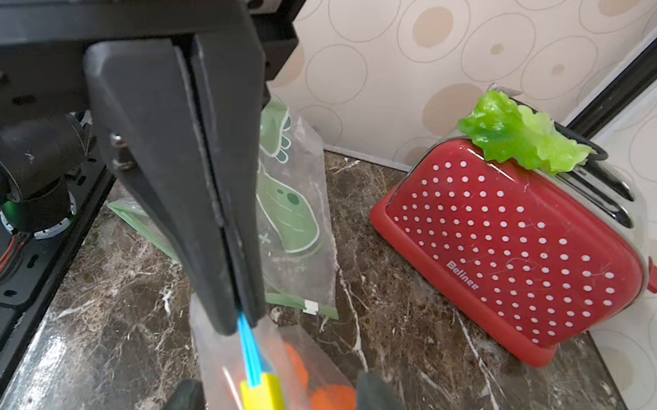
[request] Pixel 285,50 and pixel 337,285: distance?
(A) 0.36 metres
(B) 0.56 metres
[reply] (A) 0.36 metres
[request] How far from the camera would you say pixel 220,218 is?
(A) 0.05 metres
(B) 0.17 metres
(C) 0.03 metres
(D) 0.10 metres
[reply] (D) 0.10 metres
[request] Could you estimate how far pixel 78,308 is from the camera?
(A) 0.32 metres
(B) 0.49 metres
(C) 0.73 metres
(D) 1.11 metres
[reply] (A) 0.32 metres
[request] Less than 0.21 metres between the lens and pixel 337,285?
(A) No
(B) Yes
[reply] (A) No
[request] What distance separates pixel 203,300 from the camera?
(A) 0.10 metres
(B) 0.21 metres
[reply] (A) 0.10 metres
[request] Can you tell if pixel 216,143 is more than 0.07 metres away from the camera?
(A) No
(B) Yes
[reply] (B) Yes
